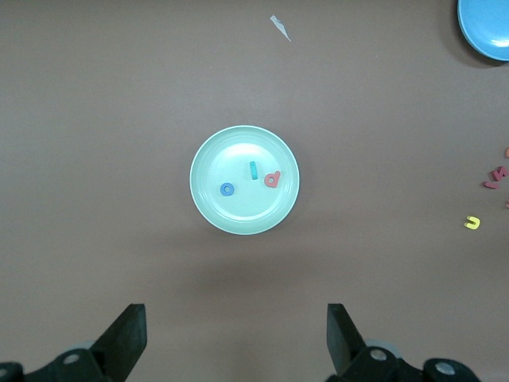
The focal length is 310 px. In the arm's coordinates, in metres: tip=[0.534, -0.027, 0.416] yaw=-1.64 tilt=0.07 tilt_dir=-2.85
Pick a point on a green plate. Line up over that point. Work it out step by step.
Green plate: pixel (239, 194)
Spot straight below the gripper: (246, 194)
Offset right in the picture ~ -0.012 m
Offset up in the picture ~ 0.000 m
Picture right, in the arm's axes = (cos(yaw), sin(yaw)) = (cos(-1.64), sin(-1.64)) = (-0.069, -0.998)
Picture up, in the arm's axes = (-sin(yaw), cos(yaw)) = (0.998, -0.069)
Move = offset right * picture right + offset up * picture up = -0.012 * (-0.069, -0.998) + 0.000 * (0.998, -0.069) = (0.001, 0.012) m
Target = tip + move = (0.534, -0.027) + (0.001, 0.012) = (0.535, -0.015) m
Length of the move = sqrt(0.001**2 + 0.012**2) = 0.012 m
Lined up already (within 0.02 m)? 0.012 < 0.02, so yes
